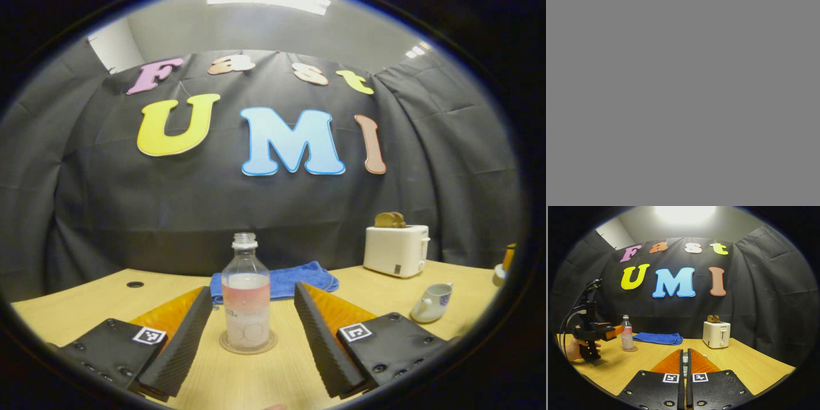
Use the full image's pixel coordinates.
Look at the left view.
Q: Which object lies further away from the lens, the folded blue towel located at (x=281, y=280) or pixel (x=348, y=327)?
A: the folded blue towel located at (x=281, y=280)
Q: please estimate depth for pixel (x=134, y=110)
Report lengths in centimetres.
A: 54.5 cm
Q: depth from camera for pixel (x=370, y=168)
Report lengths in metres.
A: 0.685 m
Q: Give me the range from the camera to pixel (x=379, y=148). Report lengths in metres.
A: 0.712 m
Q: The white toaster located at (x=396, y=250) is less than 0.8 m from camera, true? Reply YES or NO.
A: YES
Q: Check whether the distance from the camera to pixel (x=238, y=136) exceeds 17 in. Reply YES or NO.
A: YES
